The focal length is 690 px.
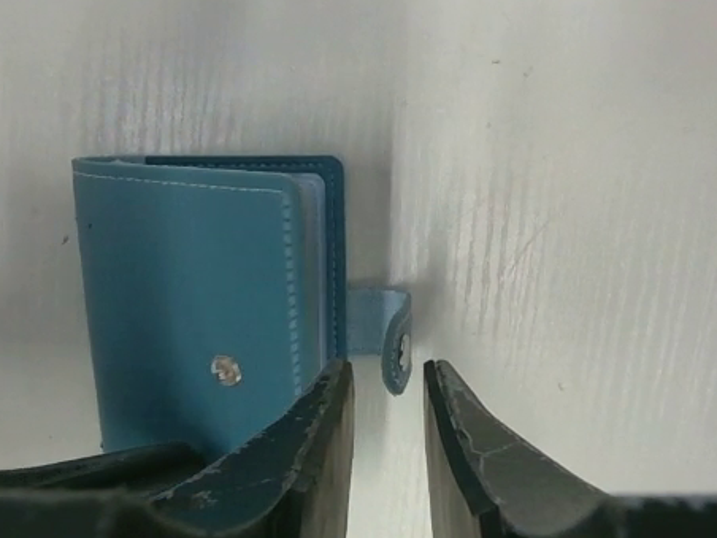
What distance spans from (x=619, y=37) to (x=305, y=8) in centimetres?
8.9

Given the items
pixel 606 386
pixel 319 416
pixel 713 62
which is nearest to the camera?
pixel 319 416

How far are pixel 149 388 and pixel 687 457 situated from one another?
0.169 m

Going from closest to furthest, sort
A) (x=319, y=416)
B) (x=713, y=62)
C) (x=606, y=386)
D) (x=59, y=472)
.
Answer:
1. (x=319, y=416)
2. (x=59, y=472)
3. (x=713, y=62)
4. (x=606, y=386)

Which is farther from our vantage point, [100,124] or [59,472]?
[100,124]

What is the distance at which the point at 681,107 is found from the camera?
0.195 m

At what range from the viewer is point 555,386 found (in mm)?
213

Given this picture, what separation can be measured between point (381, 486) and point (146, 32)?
156 millimetres

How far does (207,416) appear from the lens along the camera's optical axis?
0.180m

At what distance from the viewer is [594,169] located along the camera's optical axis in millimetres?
200

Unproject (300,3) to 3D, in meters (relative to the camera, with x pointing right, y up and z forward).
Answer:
(-0.016, 0.074, 0.195)

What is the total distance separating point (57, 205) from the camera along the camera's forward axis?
20.9 cm

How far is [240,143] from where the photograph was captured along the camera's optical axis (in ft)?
0.667

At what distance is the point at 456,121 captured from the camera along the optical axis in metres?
0.199

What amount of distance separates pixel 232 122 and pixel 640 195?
0.122m

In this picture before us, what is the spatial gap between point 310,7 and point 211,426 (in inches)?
4.64

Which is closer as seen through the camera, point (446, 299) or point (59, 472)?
point (59, 472)

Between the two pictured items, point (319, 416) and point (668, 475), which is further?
point (668, 475)

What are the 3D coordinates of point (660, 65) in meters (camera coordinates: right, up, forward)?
(0.087, 0.058, 0.194)

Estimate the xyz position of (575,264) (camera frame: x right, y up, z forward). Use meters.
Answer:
(0.066, 0.001, 0.206)

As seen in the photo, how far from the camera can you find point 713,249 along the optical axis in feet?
0.665

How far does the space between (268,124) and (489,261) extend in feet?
0.251

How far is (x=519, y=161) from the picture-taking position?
201 mm
